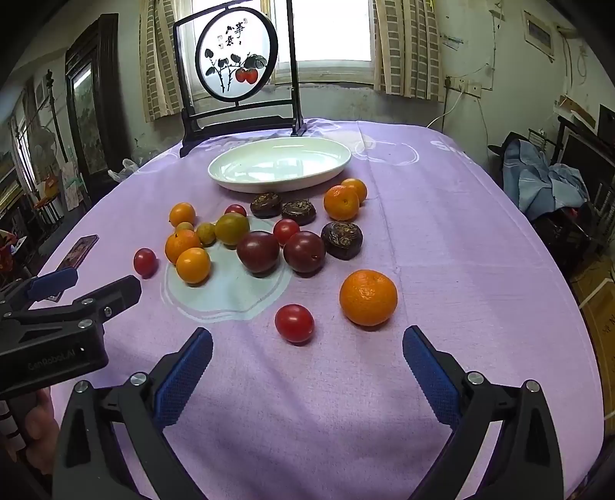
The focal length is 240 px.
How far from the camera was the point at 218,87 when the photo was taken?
0.51 meters

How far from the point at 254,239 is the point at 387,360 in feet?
0.52

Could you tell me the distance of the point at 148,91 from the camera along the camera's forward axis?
0.81 m

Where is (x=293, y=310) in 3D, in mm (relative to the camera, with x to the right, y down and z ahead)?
(-12, 36, 173)

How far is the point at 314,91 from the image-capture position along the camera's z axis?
3.206 feet

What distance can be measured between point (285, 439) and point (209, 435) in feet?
0.18

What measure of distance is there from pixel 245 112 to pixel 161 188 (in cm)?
95.4

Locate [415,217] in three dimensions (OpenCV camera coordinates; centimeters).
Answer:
(13.9, -5.7, 28.3)

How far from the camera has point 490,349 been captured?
148 millimetres

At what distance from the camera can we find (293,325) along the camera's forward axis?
167mm

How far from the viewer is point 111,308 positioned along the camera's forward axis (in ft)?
0.31

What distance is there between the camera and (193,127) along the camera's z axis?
0.59 meters

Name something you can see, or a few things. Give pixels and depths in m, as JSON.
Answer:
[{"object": "red tomato", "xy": [294, 322], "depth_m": 0.167}, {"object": "big orange", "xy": [367, 297], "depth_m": 0.168}]

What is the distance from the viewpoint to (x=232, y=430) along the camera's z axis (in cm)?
12.7

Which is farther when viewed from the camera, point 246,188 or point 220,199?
point 220,199

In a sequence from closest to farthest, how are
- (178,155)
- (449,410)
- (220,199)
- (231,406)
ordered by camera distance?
(449,410)
(231,406)
(220,199)
(178,155)

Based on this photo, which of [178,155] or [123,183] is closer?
[123,183]

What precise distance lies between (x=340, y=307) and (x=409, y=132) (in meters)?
0.60
